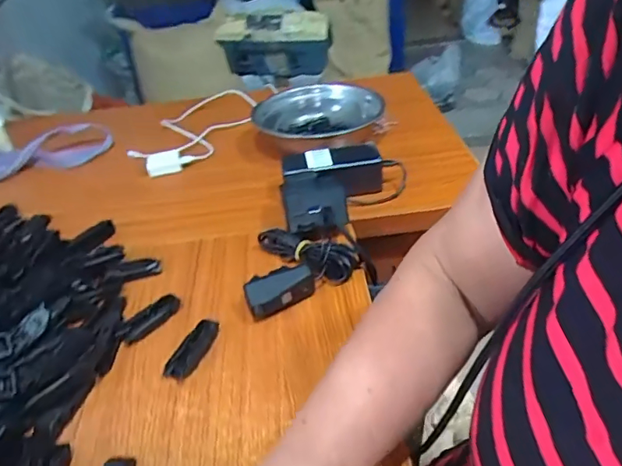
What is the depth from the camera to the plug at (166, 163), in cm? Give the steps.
Edges: (145, 167), (180, 159)
Physical size parallel to the image plane ≈ 5.4 cm
Size in the image = √((180 − 145)² + (167 − 159)²) = 36 px
Focal length ≈ 500 px
Distance from the camera = focal length × physical size ÷ size in the image = 500 × 5.4 ÷ 36 = 75.0 cm
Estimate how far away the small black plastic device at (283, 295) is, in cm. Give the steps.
Edges: (247, 304), (314, 275)
Physical size parallel to the image plane ≈ 7.2 cm
Size in the image = √((314 − 247)² + (304 − 275)²) = 73 px
Distance from the camera = focal length × physical size ÷ size in the image = 500 × 7.2 ÷ 73 = 49.3 cm
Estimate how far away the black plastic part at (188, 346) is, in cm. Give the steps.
Edges: (214, 320), (171, 378)
Physical size parallel to the image plane ≈ 6.7 cm
Size in the image = √((214 − 171)² + (378 − 320)²) = 72 px
Distance from the camera = focal length × physical size ÷ size in the image = 500 × 6.7 ÷ 72 = 46.5 cm
